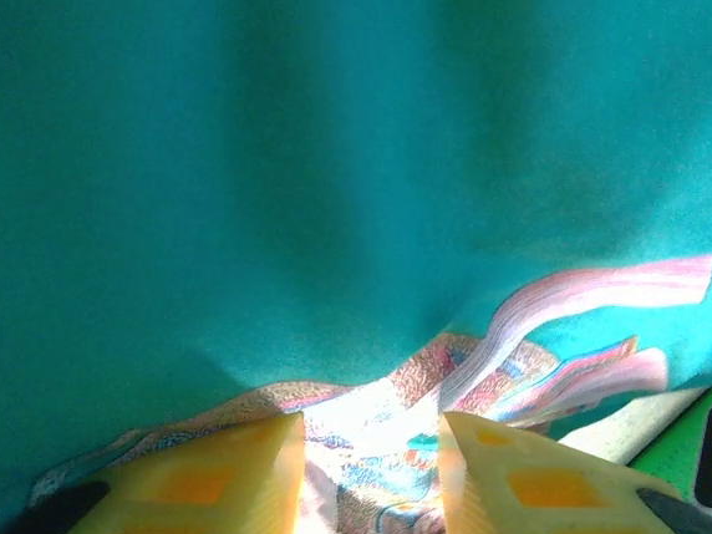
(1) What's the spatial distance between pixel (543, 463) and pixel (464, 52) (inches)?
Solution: 2.3
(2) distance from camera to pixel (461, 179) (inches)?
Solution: 3.1
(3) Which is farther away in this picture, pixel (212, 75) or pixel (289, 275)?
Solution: pixel (289, 275)
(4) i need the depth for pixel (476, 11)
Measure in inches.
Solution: 2.5
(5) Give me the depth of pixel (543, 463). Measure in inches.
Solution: 2.8
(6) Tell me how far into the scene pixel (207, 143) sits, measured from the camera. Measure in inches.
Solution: 2.2
